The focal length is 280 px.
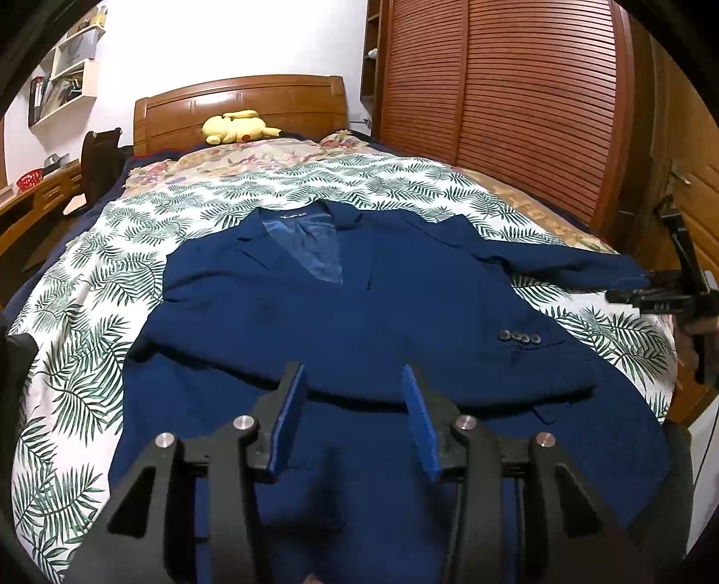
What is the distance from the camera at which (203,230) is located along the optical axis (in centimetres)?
45.4

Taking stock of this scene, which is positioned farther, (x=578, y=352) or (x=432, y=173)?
(x=432, y=173)

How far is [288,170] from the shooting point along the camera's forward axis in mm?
877

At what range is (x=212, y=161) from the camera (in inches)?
42.52

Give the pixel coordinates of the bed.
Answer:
[104, 288]

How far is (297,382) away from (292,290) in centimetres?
19.9

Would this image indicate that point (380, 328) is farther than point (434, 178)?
No

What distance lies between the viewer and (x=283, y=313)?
10.05 inches

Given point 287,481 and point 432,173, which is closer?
point 287,481

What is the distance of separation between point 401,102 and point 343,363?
1499 millimetres

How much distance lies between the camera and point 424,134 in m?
1.117

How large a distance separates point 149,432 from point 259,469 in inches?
6.21

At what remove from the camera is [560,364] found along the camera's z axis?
19.7cm

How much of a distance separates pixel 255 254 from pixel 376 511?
1.125 feet

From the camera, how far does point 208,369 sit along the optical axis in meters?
0.198

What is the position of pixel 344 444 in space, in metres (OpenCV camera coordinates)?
(-0.007, 0.090, 0.153)

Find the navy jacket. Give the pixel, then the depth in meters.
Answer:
(360, 315), 0.263 meters

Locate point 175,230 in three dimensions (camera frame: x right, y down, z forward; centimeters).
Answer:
(-35.6, -13.5, 44.8)

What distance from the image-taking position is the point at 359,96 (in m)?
1.603
